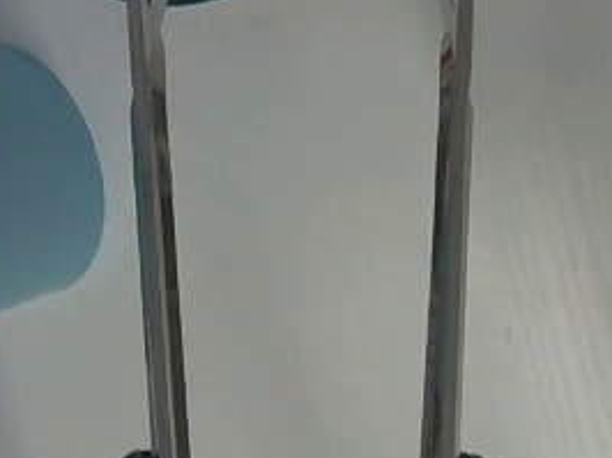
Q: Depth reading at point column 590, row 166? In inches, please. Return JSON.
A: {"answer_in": 10}
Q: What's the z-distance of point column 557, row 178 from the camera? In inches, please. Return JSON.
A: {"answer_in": 10}
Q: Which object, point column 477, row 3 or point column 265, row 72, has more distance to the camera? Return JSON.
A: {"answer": "point column 265, row 72"}
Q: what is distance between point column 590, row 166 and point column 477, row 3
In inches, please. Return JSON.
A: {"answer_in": 2}
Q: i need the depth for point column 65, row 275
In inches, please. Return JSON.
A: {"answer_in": 15}
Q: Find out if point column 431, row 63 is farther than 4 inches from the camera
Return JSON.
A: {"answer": true}
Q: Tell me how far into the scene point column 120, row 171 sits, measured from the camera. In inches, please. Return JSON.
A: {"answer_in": 14}
